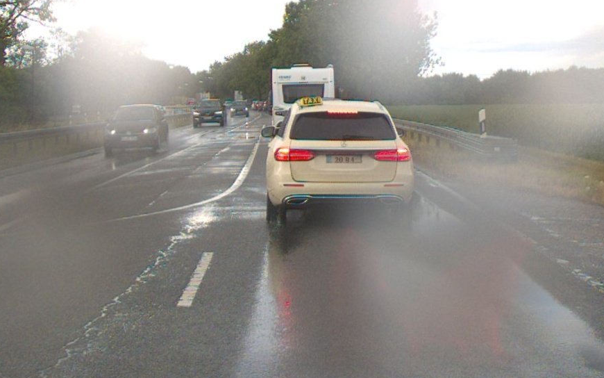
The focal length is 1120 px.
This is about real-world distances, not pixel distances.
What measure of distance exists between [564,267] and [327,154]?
11.9ft

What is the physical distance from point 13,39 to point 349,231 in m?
41.0

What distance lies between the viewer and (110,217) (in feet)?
50.4

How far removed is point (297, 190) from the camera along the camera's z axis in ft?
43.0

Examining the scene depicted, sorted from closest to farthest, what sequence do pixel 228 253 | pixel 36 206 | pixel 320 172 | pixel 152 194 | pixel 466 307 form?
pixel 466 307 < pixel 228 253 < pixel 320 172 < pixel 36 206 < pixel 152 194

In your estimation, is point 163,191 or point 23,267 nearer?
point 23,267

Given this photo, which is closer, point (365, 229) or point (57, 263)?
point (57, 263)

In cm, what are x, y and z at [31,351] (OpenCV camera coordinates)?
(-165, 94, 703)

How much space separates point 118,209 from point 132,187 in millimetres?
3866

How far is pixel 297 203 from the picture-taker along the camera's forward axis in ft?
42.8

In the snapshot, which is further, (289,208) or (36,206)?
(36,206)

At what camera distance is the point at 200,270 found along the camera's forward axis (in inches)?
401

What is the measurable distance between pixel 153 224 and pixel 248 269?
4.29 metres

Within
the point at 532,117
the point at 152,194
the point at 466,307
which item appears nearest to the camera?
the point at 466,307

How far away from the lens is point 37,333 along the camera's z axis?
7560 mm

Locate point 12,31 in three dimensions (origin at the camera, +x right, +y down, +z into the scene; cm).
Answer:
(-1280, -662, 4978)

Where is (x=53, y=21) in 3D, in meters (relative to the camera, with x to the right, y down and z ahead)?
(-10.55, -6.75, 47.63)

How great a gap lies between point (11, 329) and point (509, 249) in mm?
5561

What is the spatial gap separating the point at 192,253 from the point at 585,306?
4.48m

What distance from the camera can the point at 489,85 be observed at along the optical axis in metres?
22.3

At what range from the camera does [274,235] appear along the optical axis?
13.2 m

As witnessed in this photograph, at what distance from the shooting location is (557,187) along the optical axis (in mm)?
18074

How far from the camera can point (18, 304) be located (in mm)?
8555
